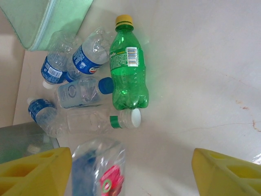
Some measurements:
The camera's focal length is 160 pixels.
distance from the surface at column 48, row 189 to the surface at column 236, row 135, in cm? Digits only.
24.8
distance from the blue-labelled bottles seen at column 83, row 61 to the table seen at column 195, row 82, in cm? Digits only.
20.5
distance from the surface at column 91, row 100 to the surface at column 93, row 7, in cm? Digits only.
19.9
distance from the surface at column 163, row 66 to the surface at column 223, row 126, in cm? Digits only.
13.2
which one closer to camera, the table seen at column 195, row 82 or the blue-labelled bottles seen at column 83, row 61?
table
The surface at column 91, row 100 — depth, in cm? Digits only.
32.6
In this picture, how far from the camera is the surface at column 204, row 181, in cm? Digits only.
8.1
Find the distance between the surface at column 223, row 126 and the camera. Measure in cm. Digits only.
23.6
